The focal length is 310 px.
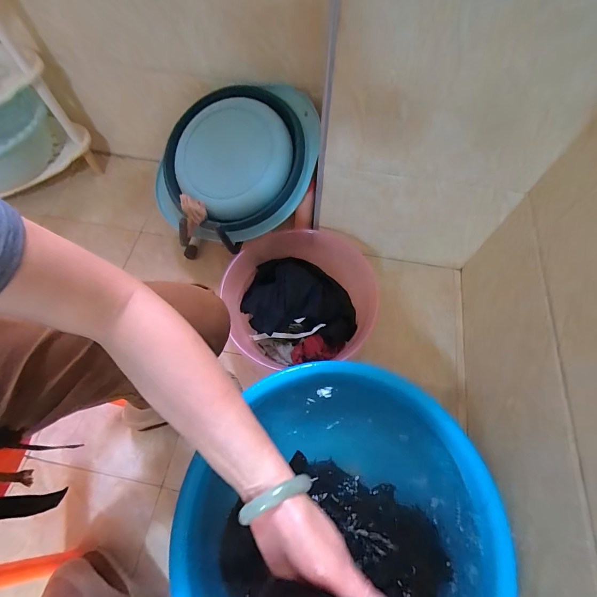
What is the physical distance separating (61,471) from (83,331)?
0.598 metres

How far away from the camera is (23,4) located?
0.687 metres

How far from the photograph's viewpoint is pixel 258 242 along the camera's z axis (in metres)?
0.768

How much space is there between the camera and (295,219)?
83.1 centimetres

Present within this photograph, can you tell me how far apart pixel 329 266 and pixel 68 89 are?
86.6 cm

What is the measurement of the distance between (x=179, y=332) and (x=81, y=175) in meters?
0.964

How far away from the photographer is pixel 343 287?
744mm

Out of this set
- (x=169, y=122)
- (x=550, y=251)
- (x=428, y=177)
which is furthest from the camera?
(x=169, y=122)

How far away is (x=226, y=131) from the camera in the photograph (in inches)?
29.26

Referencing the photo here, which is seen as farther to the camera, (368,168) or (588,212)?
(368,168)

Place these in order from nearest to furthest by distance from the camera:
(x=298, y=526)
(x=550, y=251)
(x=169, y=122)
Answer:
(x=298, y=526), (x=550, y=251), (x=169, y=122)

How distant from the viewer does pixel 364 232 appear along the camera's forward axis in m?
0.795

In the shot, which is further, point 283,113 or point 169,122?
point 169,122

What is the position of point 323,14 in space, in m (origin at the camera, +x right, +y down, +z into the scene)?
(0.038, -0.431, 0.479)

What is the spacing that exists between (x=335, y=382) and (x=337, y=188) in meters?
0.422

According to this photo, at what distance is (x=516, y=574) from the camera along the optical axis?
45.6cm

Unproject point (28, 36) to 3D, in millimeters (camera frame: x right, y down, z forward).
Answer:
(-620, -601, 722)

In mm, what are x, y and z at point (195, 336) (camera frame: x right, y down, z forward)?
(-97, 35, 296)

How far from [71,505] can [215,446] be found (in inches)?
23.14

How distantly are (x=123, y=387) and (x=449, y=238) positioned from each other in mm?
722

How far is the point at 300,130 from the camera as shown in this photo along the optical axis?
65.1 cm

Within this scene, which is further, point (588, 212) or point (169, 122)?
point (169, 122)

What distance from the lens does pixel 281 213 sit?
703 mm
